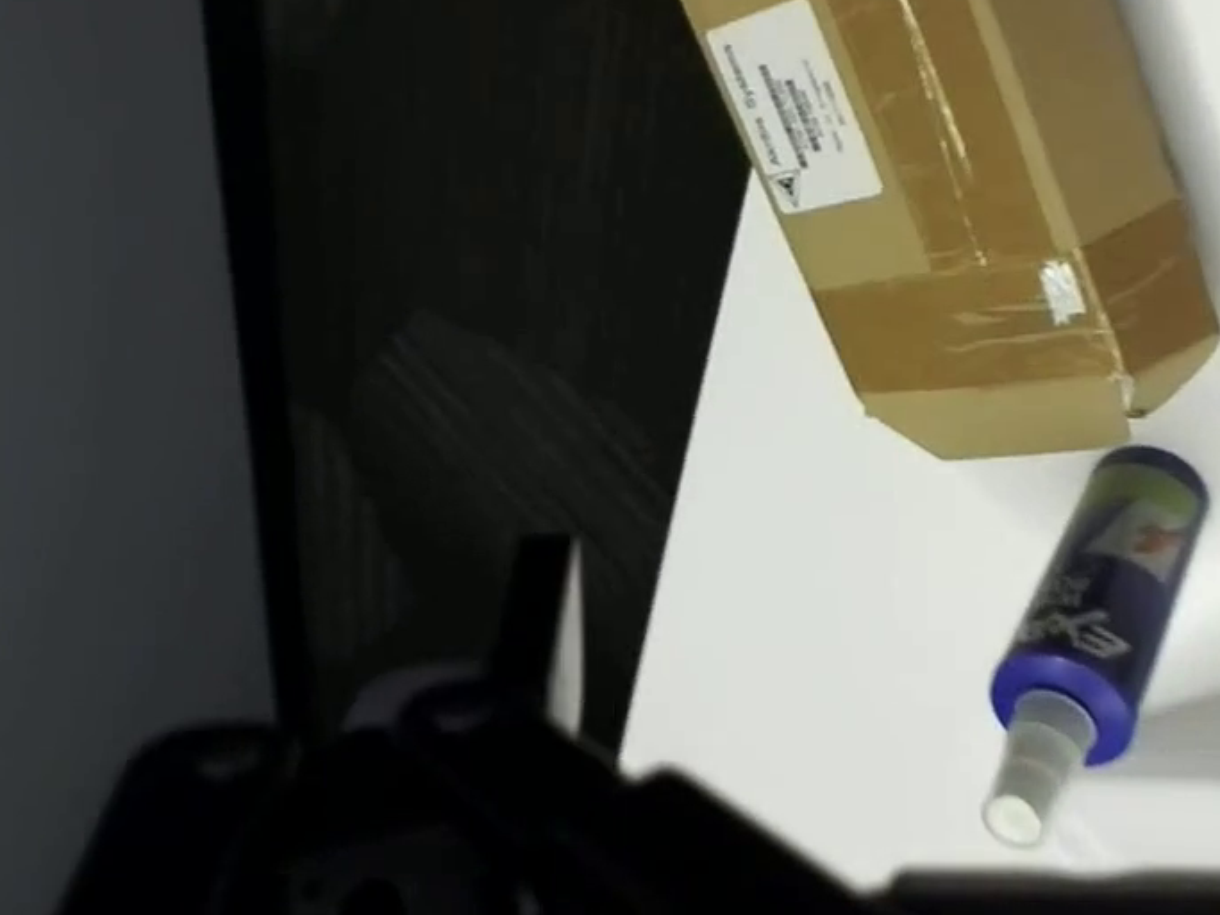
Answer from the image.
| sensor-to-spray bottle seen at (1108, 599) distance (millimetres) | 485 |
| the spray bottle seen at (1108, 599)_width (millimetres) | 48 |
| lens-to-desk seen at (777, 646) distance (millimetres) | 736 |
